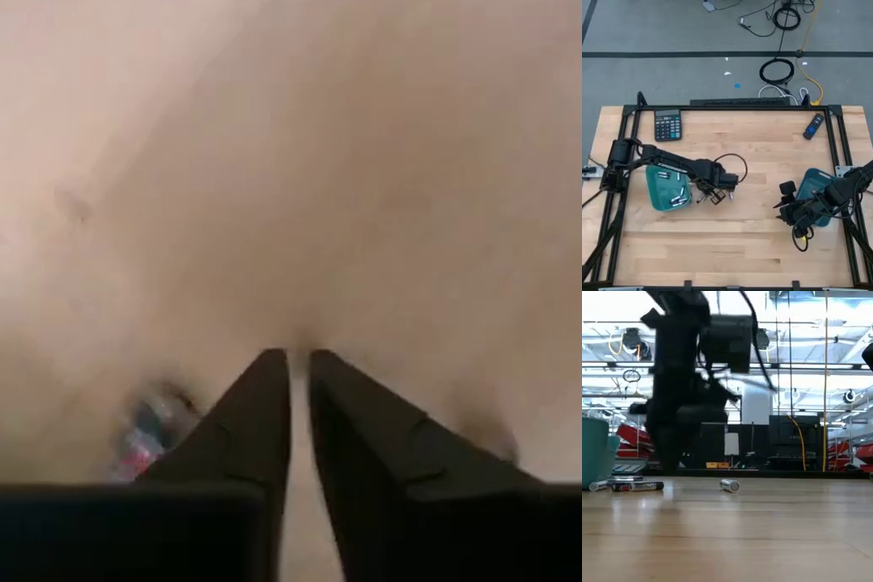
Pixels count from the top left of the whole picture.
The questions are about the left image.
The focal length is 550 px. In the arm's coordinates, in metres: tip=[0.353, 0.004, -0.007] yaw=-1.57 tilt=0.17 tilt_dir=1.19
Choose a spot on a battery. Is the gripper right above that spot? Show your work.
Battery: pixel (154, 434)
Where the gripper would land: (297, 379)
Offset right in the picture ≈ -0.031 m
Offset up in the picture ≈ -0.017 m
Picture right, in the arm's axes = (cos(yaw), sin(yaw)) = (cos(-1.57), sin(-1.57)) = (0.001, -1.000)
Picture up, in the arm's axes = (-sin(yaw), cos(yaw)) = (1.000, 0.001)
Move = offset right × picture right + offset up × picture up = -0.031 × (0.001, -1.000) + (-0.017) × (1.000, 0.001) = (-0.017, 0.031) m
Goal = tip + move = (0.353, 0.004) + (-0.017, 0.031) = (0.336, 0.035) m
Length of the move = √((-0.017)² + 0.031²) = 0.035 m
Lined up (within 0.02 m)? 0.035 ≥ 0.02, so no
